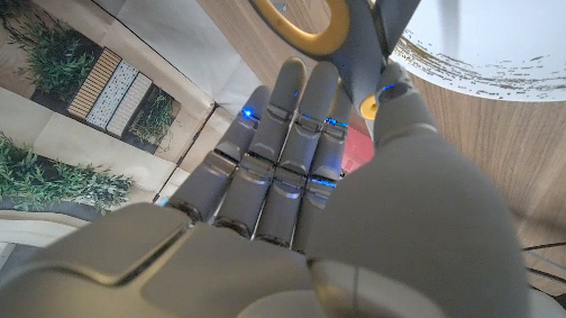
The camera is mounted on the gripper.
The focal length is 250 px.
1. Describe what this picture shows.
A grey robotic hand with small blue lights is next to grey and yellow scissors above a wood-grain surface, with a white round item at the upper right and greenery on the left.
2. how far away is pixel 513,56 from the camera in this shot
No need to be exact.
180 mm
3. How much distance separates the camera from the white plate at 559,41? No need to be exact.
152 mm
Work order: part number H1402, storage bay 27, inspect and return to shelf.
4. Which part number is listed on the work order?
The part number listed is H1402.
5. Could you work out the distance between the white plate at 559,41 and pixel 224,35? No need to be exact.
623 mm
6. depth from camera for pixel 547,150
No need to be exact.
218 mm
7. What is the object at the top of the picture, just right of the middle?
It is a pair of scissors with grey and yellow handles.
